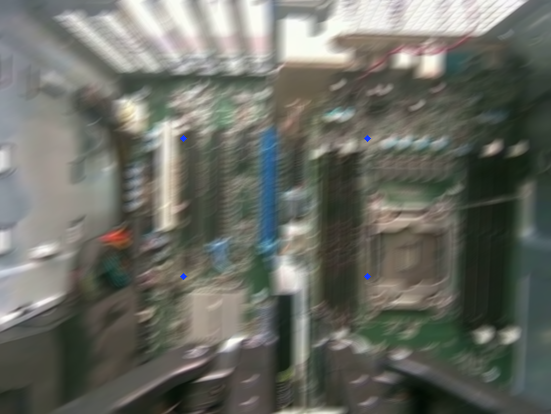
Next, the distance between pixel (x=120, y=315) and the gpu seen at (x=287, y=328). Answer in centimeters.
15.6 cm
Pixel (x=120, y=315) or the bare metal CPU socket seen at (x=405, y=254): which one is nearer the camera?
Pixel (x=120, y=315)
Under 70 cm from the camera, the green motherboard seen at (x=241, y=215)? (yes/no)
Yes
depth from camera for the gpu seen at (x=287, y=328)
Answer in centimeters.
11.9 cm
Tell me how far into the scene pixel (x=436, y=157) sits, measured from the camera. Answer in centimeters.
27.6 cm
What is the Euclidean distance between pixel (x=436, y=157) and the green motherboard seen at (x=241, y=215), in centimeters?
16.6 cm
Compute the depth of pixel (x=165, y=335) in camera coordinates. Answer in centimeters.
28.2 cm
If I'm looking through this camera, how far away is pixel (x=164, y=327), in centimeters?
28.2 cm
